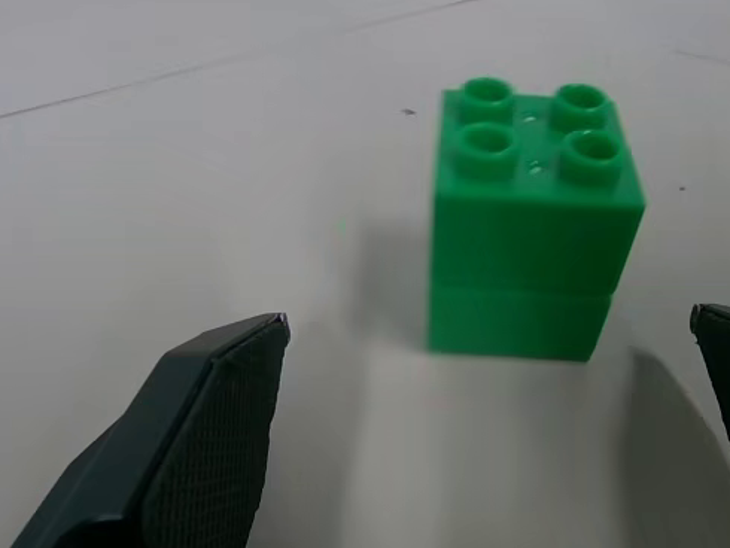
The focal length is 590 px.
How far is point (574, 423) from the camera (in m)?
0.105
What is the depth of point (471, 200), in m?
0.091
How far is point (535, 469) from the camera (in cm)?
9.9
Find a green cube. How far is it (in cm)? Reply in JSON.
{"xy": [534, 239], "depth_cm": 9.5}
